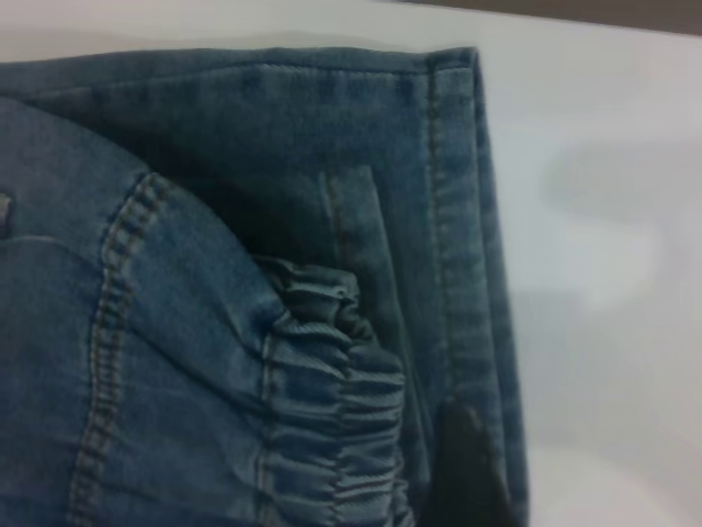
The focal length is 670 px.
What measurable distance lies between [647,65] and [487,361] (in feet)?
0.428

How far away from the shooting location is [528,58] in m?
0.269

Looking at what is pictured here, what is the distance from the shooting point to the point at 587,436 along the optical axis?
0.865 ft

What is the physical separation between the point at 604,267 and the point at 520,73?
84 mm

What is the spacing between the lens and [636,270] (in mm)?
260

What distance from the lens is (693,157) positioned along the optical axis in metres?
0.256

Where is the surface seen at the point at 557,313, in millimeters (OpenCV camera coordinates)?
(84, 17, 266)

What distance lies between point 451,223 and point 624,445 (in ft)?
0.357

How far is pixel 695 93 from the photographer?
0.256 meters

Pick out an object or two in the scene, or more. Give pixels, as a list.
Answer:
- ruched waistband (329, 407)

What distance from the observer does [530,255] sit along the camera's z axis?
26.8 cm

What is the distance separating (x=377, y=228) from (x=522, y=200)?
0.194 ft

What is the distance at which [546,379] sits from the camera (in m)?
0.267

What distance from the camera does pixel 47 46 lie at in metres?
0.311

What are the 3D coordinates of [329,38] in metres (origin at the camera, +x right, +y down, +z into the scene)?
(-0.007, -0.098, 0.285)
